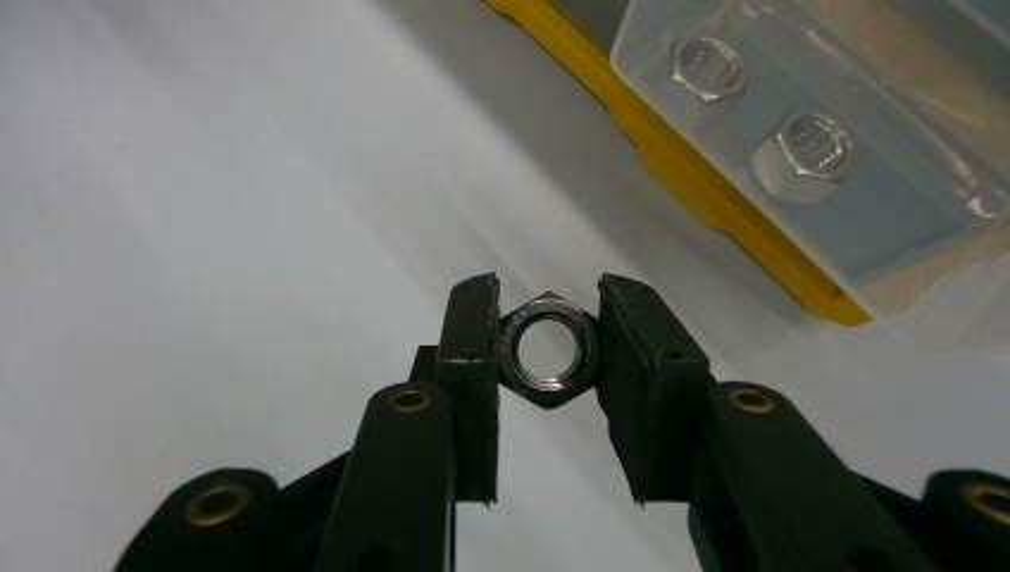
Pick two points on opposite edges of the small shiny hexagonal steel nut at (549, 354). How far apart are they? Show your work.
Real size ≈ 2.0 cm
Edge pixels: (549, 294), (549, 406)
Size in pixels = 406 - 294 = 112 px
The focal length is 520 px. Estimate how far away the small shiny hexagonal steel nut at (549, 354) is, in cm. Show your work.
Distance = focal length · real size / size in pixels = 520 · 2.0 / 112 = 9.3 cm
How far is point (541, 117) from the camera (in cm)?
27.6
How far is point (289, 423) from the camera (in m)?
0.21
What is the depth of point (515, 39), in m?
0.29
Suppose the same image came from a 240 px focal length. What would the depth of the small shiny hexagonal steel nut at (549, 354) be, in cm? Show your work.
Distance = focal length · real size / size in pixels = 240 · 2.0 / 112 = 4.3 cm
